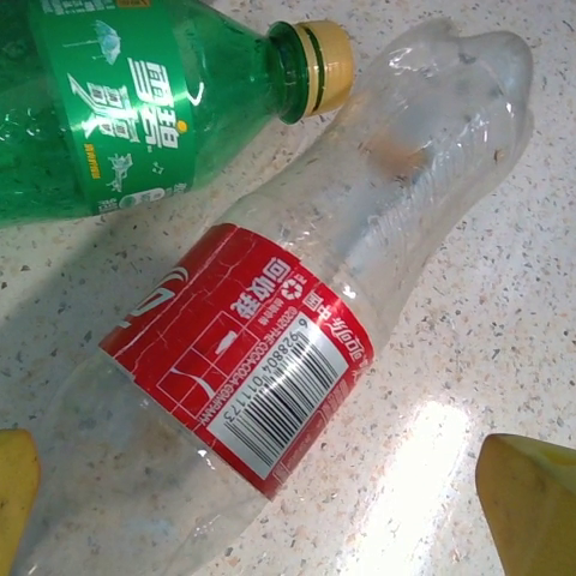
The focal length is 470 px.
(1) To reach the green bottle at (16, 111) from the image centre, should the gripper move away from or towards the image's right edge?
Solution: away from
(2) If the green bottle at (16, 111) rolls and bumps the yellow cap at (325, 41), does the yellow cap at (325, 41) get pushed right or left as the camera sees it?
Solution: right
